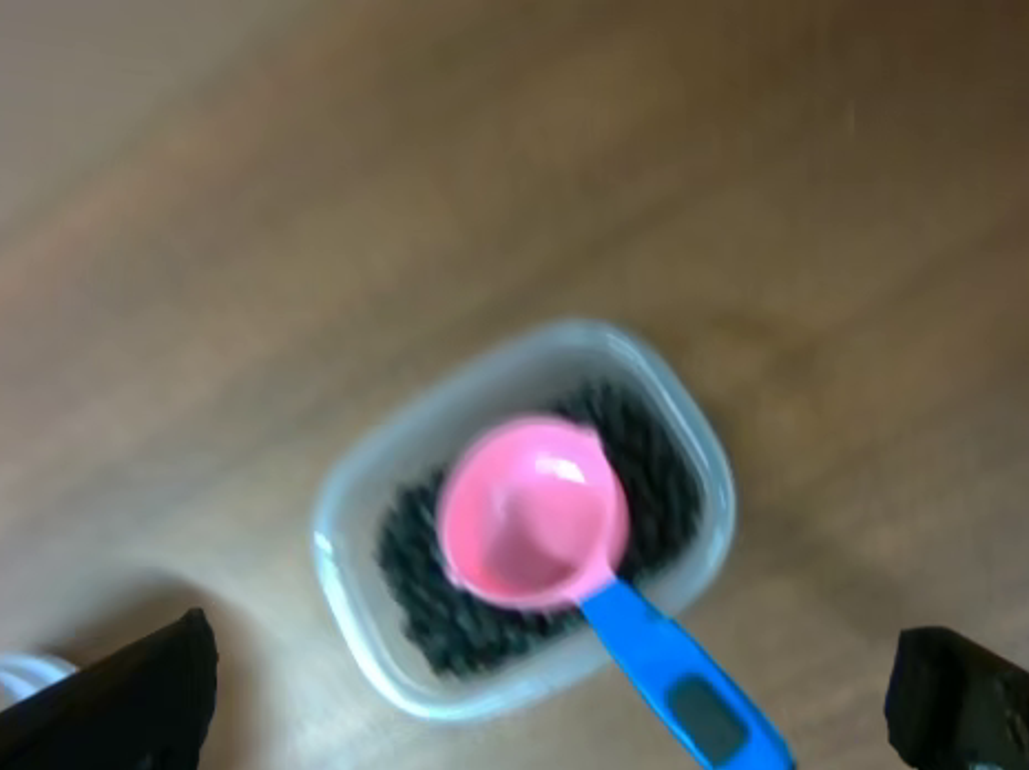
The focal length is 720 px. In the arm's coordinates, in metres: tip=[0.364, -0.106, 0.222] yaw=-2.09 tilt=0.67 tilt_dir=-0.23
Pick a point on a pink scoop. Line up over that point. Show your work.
Pink scoop: pixel (534, 518)
Going straight down, the gripper lands at: (671, 592)
Gap right in the image ≈ -0.057 m
Gap up in the image ≈ 0.026 m
Image right, in the arm's axes = (cos(yaw), sin(yaw)) = (cos(-2.09), sin(-2.09)) = (-0.496, -0.868)
Image up, in the arm's axes = (-sin(yaw), cos(yaw)) = (0.868, -0.496)
Move = gap right × image right + gap up × image up = -0.057 × (-0.496, -0.868) + 0.026 × (0.868, -0.496) = (0.051, 0.037) m
Goal = tip + move = (0.364, -0.106) + (0.051, 0.037) = (0.415, -0.069) m
Length of the move = √(0.051² + 0.037²) = 0.063 m
Lined up to begin with (within 0.02 m)? 0.063 ≥ 0.02, so no
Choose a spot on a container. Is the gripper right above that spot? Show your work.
Container: pixel (574, 352)
Going straight down, the gripper lands at: (671, 592)
Gap right in the image ≈ -0.036 m
Gap up in the image ≈ 0.091 m
Image right, in the arm's axes = (cos(yaw), sin(yaw)) = (cos(-2.09), sin(-2.09)) = (-0.496, -0.868)
Image up, in the arm's axes = (-sin(yaw), cos(yaw)) = (0.868, -0.496)
Move = gap right × image right + gap up × image up = -0.036 × (-0.496, -0.868) + 0.091 × (0.868, -0.496) = (0.097, -0.014) m
Goal = tip + move = (0.364, -0.106) + (0.097, -0.014) = (0.461, -0.120) m
Length of the move = √(0.097² + (-0.014)²) = 0.098 m
Lined up (within 0.02 m)? 0.098 ≥ 0.02, so no
